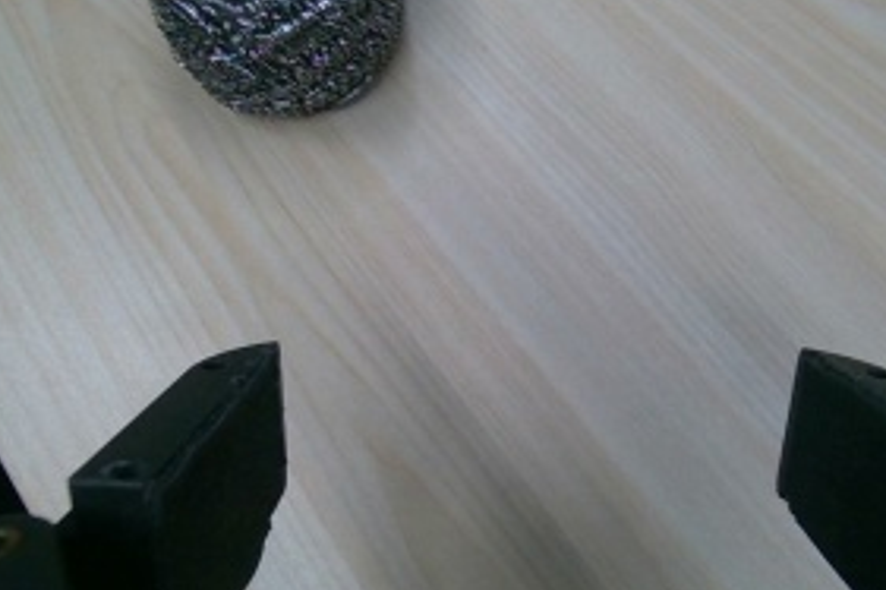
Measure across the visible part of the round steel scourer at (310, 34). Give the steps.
Real span ≈ 5.1 cm
Opposite edges: (168, 34), (398, 34)
Span in pixels = 398 - 168 = 230 px
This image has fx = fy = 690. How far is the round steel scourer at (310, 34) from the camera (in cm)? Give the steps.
Depth = focal length * real span / span in pixels = 690 * 5.1 / 230 = 15.3 cm
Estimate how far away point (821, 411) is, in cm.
8.8
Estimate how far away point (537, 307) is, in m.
0.157
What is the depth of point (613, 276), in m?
0.158
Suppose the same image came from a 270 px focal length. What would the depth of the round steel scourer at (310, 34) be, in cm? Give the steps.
Depth = focal length * real span / span in pixels = 270 * 5.1 / 230 = 6.0 cm
